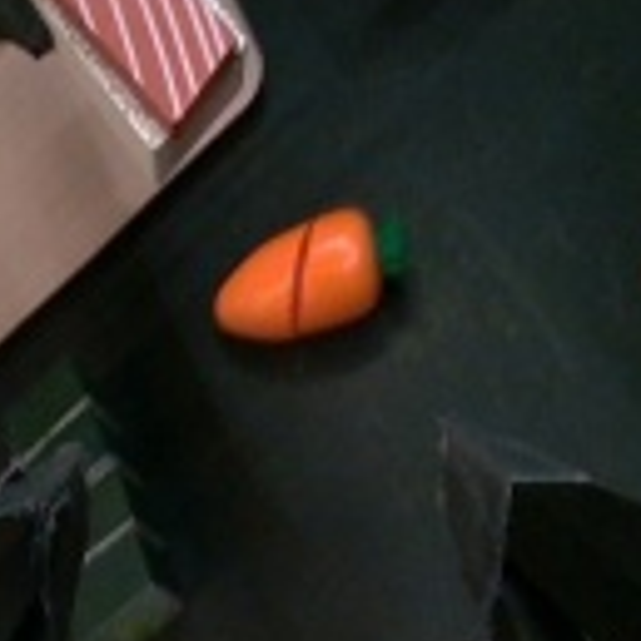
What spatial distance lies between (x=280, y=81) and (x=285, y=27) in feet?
0.08

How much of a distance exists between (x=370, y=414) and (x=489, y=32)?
0.15 meters

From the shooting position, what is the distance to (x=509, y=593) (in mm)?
126

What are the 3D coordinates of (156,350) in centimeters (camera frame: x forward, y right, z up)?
(36.0, -7.7, -1.0)

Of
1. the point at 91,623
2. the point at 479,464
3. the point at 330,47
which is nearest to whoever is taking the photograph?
the point at 479,464

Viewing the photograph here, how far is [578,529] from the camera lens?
10.5cm

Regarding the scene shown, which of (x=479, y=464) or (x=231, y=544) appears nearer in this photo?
(x=479, y=464)

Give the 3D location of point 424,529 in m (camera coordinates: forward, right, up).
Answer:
(0.306, 0.040, -0.061)

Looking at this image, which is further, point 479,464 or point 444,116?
point 444,116

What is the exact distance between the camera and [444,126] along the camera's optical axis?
36.0 centimetres

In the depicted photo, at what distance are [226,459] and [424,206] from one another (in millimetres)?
119

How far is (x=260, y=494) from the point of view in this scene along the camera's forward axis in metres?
0.33

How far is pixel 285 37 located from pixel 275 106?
0.03m

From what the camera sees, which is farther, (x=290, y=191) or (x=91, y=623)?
(x=290, y=191)

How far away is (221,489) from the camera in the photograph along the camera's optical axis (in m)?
0.33

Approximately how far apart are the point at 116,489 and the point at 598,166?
0.22m

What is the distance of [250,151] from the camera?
0.38 m

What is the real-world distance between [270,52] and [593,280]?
0.579 feet

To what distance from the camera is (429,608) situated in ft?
0.97

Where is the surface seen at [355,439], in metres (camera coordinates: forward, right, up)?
(0.323, 0.014, -0.037)

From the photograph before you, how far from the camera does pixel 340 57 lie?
0.39 metres

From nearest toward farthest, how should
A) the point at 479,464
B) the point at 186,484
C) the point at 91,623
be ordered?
the point at 479,464, the point at 91,623, the point at 186,484

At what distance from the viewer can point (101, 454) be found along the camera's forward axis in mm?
305
